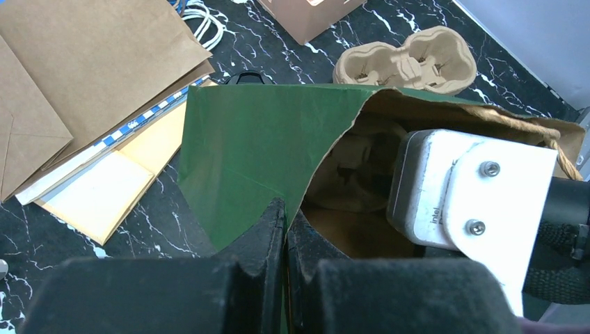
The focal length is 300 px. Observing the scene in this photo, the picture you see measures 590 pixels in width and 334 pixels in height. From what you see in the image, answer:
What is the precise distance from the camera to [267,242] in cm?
9.0

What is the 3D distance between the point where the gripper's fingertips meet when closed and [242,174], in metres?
0.03

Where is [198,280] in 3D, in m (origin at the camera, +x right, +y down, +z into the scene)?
(-0.010, 0.012, 0.032)

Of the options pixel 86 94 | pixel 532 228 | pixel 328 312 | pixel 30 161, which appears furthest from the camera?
pixel 86 94

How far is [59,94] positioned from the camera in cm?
38.2

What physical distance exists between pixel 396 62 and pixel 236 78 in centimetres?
23.2

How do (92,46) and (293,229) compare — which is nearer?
(293,229)

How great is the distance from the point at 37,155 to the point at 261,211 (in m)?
0.35

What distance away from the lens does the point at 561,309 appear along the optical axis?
0.44 m

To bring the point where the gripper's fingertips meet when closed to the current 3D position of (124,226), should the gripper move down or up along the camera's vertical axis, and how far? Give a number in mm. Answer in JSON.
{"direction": "down", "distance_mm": 55}

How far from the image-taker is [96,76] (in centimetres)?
38.9

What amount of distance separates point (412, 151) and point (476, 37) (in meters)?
0.58

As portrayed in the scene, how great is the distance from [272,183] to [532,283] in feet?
0.44

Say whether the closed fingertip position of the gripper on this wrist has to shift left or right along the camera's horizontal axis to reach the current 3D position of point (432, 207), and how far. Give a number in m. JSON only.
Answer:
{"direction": "right", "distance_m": 0.051}

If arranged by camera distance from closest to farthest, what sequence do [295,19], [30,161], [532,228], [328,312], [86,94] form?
[328,312] < [532,228] < [30,161] < [86,94] < [295,19]

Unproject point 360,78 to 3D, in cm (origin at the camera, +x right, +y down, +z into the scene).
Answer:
(10.9, -14.0, 46.1)

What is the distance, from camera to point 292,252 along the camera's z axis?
0.276 feet

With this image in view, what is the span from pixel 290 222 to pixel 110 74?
39.1cm

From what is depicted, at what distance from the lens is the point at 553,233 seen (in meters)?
0.14

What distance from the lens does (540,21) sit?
52.4 cm

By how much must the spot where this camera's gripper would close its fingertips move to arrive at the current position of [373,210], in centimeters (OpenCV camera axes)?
(8.6, 2.3, 15.2)

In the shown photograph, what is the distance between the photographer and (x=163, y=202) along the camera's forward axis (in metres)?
0.40

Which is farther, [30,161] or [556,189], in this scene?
[30,161]

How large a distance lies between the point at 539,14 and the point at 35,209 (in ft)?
2.74

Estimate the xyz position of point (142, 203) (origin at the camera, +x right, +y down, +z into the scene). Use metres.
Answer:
(-0.195, 0.044, 0.397)

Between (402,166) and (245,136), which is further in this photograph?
(245,136)

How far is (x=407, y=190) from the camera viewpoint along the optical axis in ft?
0.36
